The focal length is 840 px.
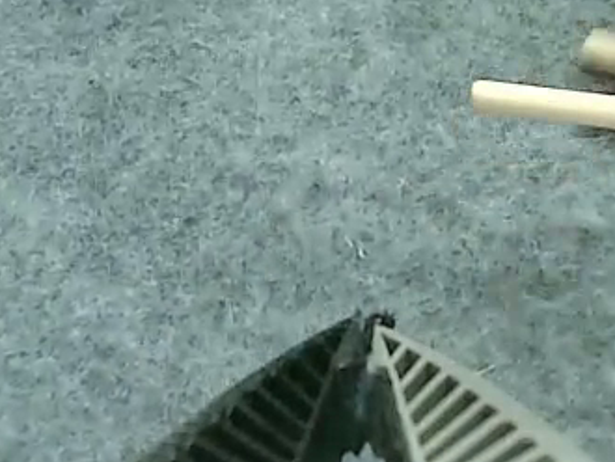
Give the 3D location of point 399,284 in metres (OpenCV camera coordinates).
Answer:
(0.018, 0.010, 0.164)

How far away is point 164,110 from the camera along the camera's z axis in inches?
7.51

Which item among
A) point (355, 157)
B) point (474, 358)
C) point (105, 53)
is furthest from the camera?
point (105, 53)

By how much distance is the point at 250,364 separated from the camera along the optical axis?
16.6cm

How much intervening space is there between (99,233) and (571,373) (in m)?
0.10

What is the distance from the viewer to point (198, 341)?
170 mm

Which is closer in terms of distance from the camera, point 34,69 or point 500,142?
point 500,142

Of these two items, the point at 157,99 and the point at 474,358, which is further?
the point at 157,99

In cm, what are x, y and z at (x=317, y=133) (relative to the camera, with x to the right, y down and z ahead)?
(0.2, -2.1, 17.9)

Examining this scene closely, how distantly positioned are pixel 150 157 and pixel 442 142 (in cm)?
6.4

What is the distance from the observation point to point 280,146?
18.1cm

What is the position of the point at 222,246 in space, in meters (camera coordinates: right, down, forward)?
(-0.017, 0.003, 0.176)

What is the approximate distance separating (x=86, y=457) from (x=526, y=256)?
0.303 ft

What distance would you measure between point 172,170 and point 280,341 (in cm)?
4.6

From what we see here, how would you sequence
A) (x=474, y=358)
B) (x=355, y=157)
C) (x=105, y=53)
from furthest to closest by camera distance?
(x=105, y=53)
(x=355, y=157)
(x=474, y=358)

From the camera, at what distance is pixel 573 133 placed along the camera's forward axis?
0.17m

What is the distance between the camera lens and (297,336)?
165 mm

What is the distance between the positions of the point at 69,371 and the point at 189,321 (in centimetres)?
2.6

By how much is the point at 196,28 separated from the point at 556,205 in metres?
0.09

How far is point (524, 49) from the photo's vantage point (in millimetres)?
174

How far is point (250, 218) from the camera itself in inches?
6.96

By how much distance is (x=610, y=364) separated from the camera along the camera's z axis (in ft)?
0.49
